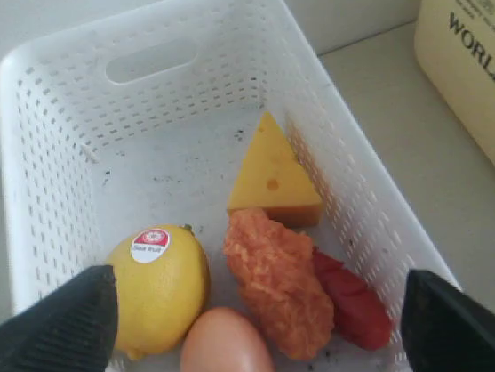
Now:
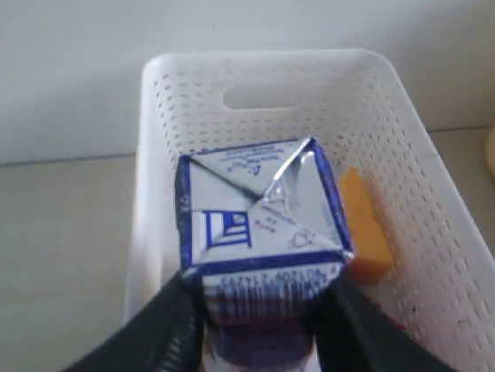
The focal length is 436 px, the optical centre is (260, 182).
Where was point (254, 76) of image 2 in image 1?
[131, 40]
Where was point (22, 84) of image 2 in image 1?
out of view
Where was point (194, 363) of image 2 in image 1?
on the gripper
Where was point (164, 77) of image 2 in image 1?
[29, 72]
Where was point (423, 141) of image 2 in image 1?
[315, 70]
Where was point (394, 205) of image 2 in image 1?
[312, 142]
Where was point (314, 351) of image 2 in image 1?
moved
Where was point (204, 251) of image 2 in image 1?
moved
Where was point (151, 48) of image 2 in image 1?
[9, 41]
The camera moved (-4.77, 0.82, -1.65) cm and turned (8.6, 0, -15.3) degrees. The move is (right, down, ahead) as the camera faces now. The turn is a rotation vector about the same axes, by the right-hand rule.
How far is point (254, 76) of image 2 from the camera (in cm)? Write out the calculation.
Match in image 1: (131, 40)
Lens distortion: small
Without the rotation = (131, 40) rotated by (-8.6, 0, 15.3) degrees = (168, 81)
Parallax in x = 168 − 254 = -86 px
Pixels from centre = 168 − 260 = -92 px
Depth = (focal length × move right − pixels from centre × move ahead) ÷ parallax = (436 × (-4.77) − (-92) × (-1.65)) ÷ (-86) = (-2079.72 − 151.8) ÷ (-86) = -2231.52 ÷ (-86) = 25.9 cm
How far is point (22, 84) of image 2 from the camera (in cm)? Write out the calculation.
Match in image 1: out of view, so can't triangulate
Depth ≈ 26.1 cm
